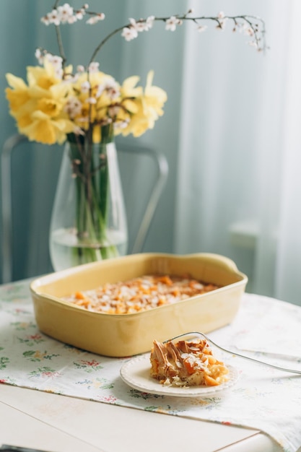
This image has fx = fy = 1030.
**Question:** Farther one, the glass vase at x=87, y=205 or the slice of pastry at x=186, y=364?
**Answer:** the glass vase

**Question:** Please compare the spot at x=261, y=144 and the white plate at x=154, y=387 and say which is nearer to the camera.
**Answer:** the white plate at x=154, y=387

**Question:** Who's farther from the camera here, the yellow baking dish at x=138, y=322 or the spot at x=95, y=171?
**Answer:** the spot at x=95, y=171

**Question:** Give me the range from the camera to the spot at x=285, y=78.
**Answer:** 2.0 meters

